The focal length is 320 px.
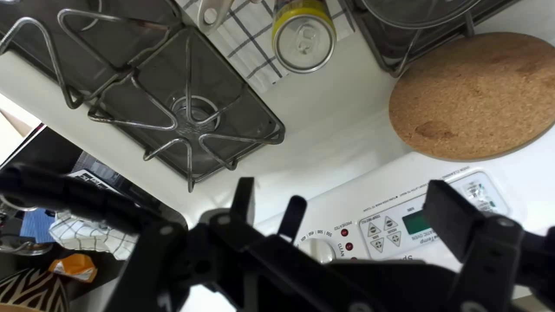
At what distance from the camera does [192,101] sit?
1.582 ft

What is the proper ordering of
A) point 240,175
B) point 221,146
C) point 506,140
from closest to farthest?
point 506,140
point 221,146
point 240,175

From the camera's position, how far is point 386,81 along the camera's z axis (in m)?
0.468

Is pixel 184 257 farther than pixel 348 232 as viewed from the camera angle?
No

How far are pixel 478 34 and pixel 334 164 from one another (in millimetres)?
265

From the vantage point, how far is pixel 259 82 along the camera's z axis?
17.79 inches

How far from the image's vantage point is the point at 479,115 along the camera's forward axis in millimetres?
349

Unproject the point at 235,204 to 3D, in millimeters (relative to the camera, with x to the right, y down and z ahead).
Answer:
(-18, 19, 128)

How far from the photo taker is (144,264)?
0.090 metres

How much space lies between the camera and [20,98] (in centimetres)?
45.7

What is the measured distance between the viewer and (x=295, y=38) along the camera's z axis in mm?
276

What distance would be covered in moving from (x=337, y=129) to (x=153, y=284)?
46.3 centimetres

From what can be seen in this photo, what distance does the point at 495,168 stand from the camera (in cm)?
33.0

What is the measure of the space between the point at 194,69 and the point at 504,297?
441mm

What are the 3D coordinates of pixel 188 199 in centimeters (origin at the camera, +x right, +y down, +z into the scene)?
(-17.8, 8.3, 62.0)

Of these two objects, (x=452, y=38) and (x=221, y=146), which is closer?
(x=452, y=38)

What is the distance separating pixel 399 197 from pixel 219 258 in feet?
1.013

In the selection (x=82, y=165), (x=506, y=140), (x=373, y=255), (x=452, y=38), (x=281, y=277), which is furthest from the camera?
(x=82, y=165)

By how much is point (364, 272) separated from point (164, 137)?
1.555 ft

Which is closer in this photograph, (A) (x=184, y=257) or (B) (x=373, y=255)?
(A) (x=184, y=257)

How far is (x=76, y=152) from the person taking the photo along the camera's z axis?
75.0 centimetres

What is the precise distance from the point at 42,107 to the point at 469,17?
598 millimetres

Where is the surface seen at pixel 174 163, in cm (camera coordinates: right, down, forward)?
(-18.8, 1.1, 56.8)
